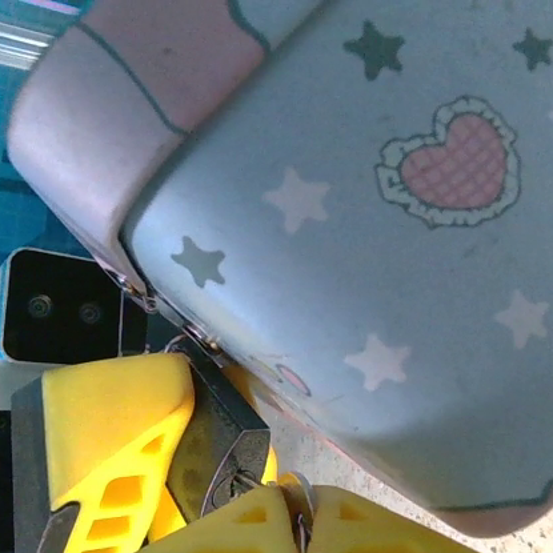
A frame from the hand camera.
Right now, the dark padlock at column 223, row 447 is 0.03 m from the gripper tips.
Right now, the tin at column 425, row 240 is 0.06 m from the gripper tips.
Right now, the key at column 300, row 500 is 0.01 m from the gripper tips.
